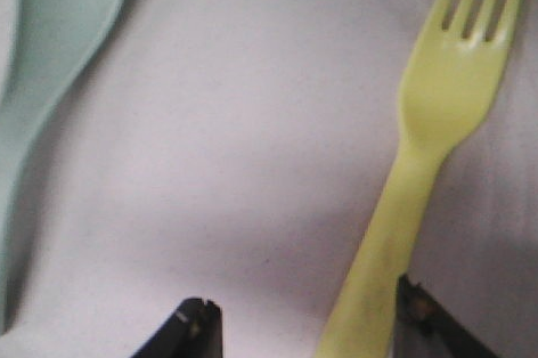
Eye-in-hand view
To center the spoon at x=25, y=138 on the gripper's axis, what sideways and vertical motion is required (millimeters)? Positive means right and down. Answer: [-83, -24]
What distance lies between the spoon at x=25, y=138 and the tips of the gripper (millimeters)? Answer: 107
